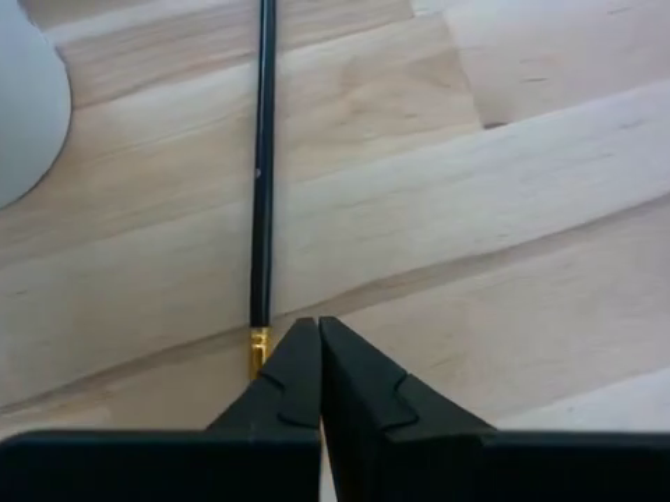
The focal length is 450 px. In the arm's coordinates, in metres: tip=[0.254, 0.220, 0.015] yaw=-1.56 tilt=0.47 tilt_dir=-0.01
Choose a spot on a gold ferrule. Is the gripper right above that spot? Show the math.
Gold ferrule: at (260, 333)
Where the gripper would land: (308, 328)
Offset right in the image: about -0.015 m
Offset up in the image: about -0.001 m
Image right, in the arm's axes = (cos(yaw), sin(yaw)) = (cos(-1.56), sin(-1.56)) = (0.011, -1.000)
Image up, in the arm's axes = (-sin(yaw), cos(yaw)) = (1.000, 0.011)
Move = offset right * image right + offset up * image up = -0.015 * (0.011, -1.000) + (-0.001) * (1.000, 0.011) = (-0.001, 0.015) m
New position = tip + move = (0.254, 0.220) + (-0.001, 0.015) = (0.253, 0.235) m
Distance to move = sqrt((-0.001)^2 + 0.015^2) = 0.015 m
Lined up (within 0.02 m)? 0.015 < 0.02, so yes
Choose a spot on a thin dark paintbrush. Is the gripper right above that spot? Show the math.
Thin dark paintbrush: at (263, 208)
Where the gripper would land: (308, 328)
Offset right in the image: about -0.015 m
Offset up in the image: about 0.040 m
Image right, in the arm's axes = (cos(yaw), sin(yaw)) = (cos(-1.56), sin(-1.56)) = (0.011, -1.000)
Image up, in the arm's axes = (-sin(yaw), cos(yaw)) = (1.000, 0.011)
Move = offset right * image right + offset up * image up = -0.015 * (0.011, -1.000) + 0.040 * (1.000, 0.011) = (0.040, 0.015) m
New position = tip + move = (0.254, 0.220) + (0.040, 0.015) = (0.294, 0.235) m
Distance to move = sqrt(0.040^2 + 0.015^2) = 0.043 m
Lined up (within 0.02 m)? 0.043 >= 0.02, so no
